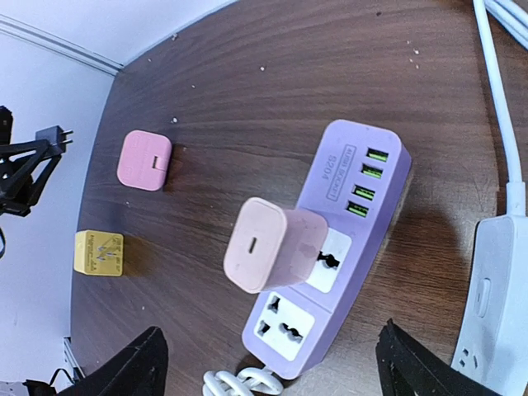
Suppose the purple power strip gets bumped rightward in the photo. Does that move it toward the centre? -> No
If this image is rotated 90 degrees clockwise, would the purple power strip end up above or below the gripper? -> Below
